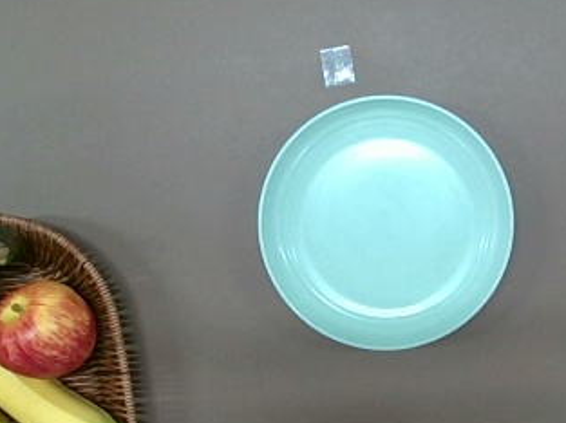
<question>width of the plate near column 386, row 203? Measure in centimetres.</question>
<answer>19.8 centimetres</answer>
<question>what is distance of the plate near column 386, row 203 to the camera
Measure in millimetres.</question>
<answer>560 millimetres</answer>
